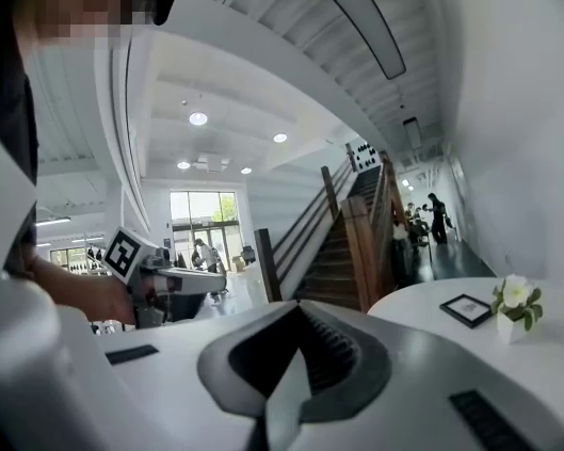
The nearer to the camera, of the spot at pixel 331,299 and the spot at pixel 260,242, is the spot at pixel 331,299.
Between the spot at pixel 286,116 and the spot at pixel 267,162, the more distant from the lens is the spot at pixel 267,162.
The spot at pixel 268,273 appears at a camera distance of 2.13 m.
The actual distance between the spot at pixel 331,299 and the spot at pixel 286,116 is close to 6.07 m.
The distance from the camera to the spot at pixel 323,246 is 2.93 m.
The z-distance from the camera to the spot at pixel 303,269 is 2.60 m.
